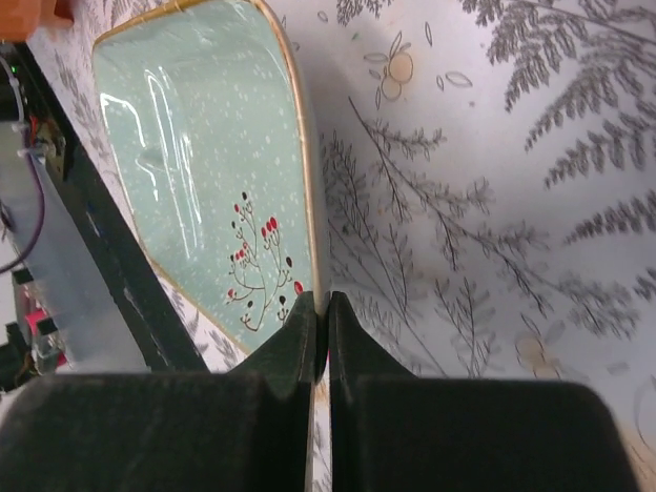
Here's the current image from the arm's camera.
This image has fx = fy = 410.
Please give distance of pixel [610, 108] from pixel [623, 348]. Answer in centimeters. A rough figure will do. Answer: 7
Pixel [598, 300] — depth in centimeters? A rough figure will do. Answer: 12
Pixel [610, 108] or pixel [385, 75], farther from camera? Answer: pixel [385, 75]
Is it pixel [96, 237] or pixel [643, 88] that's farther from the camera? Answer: pixel [96, 237]
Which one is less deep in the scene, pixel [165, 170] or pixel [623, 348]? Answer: pixel [623, 348]
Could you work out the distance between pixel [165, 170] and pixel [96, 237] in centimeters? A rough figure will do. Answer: 24
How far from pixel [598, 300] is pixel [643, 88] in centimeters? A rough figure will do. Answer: 6
